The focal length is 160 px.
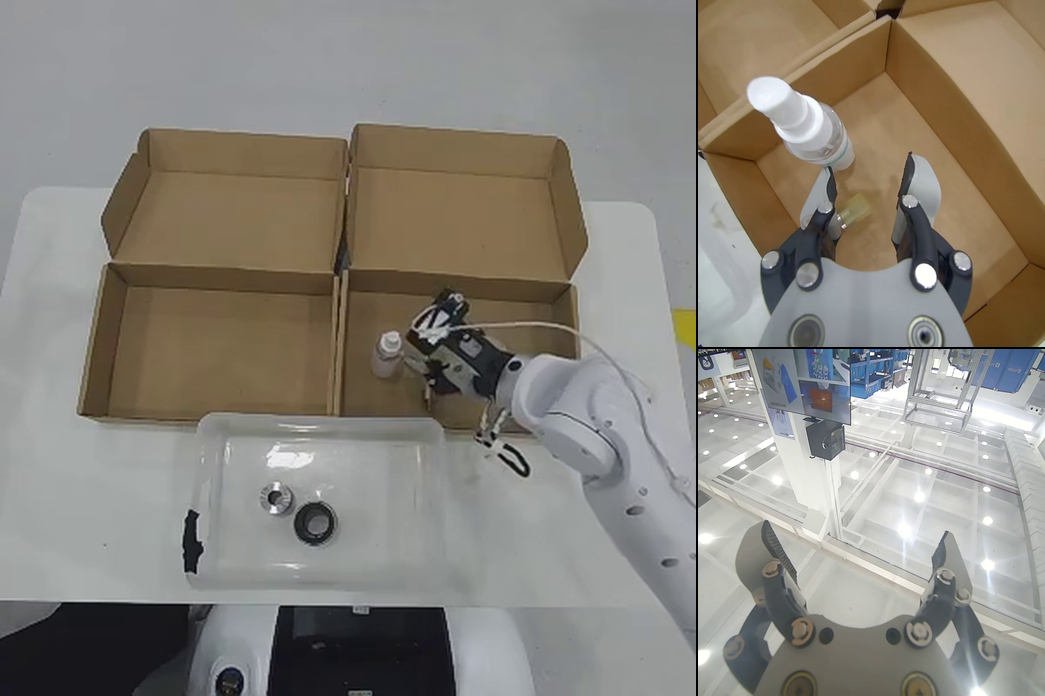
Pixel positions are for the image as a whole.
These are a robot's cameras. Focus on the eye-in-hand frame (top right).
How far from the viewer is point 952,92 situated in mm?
135

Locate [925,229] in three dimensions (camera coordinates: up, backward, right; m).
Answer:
(-0.027, -0.075, 0.025)

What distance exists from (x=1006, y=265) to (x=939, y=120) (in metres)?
0.196

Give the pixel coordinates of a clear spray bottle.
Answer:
(813,131)

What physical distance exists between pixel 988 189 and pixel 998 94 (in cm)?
10.0

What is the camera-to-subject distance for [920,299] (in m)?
0.053

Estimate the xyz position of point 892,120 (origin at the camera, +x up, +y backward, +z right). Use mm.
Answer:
(66, -193, 25)

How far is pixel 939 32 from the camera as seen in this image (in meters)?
0.139

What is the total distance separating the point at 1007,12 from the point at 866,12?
21.4 centimetres

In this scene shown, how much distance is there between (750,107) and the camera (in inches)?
5.12

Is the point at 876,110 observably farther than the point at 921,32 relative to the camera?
Yes

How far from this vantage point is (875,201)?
18.8cm

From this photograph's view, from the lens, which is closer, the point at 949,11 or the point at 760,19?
the point at 949,11

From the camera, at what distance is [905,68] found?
6.42 inches

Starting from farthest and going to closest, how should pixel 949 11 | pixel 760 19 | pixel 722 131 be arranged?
pixel 760 19 → pixel 949 11 → pixel 722 131

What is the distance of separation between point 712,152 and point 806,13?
0.227 m

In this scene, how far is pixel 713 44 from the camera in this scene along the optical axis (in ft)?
0.659

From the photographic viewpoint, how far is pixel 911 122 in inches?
7.60
